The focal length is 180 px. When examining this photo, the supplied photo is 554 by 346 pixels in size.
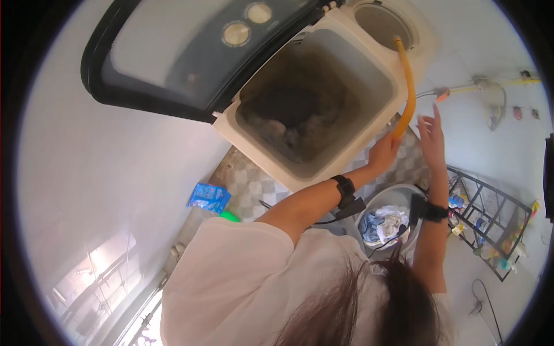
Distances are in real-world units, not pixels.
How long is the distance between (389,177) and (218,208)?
4.847 ft

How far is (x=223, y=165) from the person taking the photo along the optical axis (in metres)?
1.350

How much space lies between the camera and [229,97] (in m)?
0.403

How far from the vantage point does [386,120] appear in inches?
17.06

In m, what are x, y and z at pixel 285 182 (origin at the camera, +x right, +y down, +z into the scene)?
(-0.005, 0.013, 0.467)

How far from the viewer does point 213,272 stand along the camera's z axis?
14.7 cm

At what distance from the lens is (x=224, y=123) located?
42.3cm

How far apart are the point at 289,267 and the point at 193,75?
0.439 m

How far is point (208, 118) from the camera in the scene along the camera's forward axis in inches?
16.02

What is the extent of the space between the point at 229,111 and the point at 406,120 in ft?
1.476

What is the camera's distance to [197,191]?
47.42 inches

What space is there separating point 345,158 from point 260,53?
0.359 meters

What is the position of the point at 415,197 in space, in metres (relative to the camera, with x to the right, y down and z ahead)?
(0.284, 0.043, 0.318)

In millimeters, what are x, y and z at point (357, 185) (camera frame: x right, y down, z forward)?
(152, 16, 365)

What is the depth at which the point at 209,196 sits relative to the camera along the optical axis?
1.289 metres

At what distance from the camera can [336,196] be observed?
35.0cm

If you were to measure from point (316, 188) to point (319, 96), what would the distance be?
625mm
